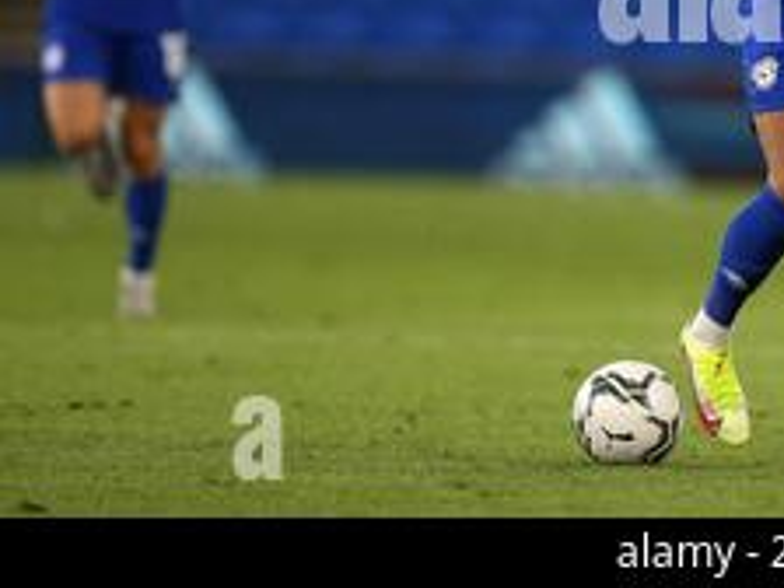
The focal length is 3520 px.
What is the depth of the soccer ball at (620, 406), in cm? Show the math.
Edge pixels: (570, 413), (683, 413)
Physical span ≈ 30.1 cm
Span in pixels = 683 − 570 = 113 px
Distance = focal length × physical span / span in pixels = 3520 × 30.1 / 113 = 937.6 cm
